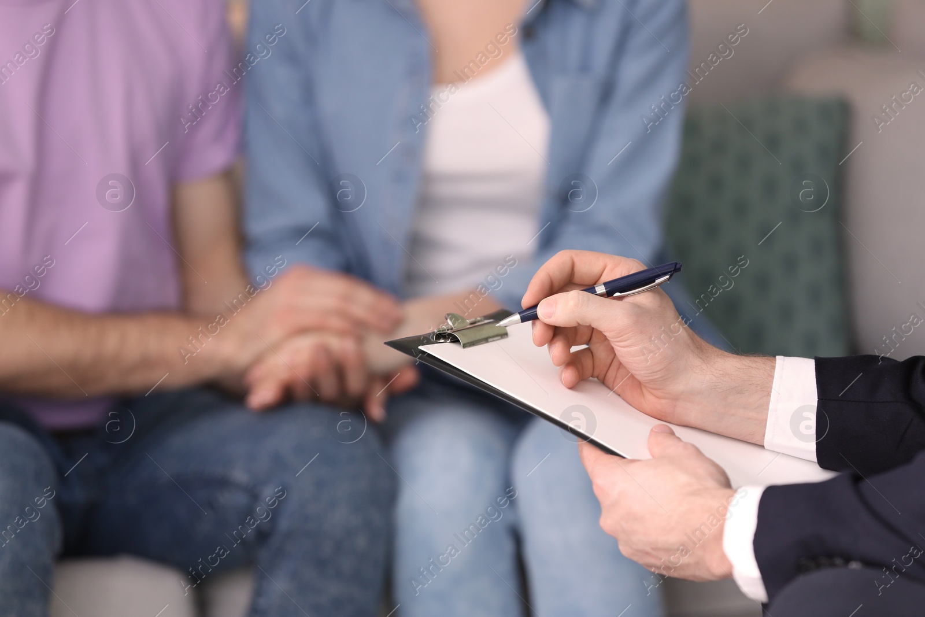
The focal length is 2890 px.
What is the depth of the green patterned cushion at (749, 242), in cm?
325.3
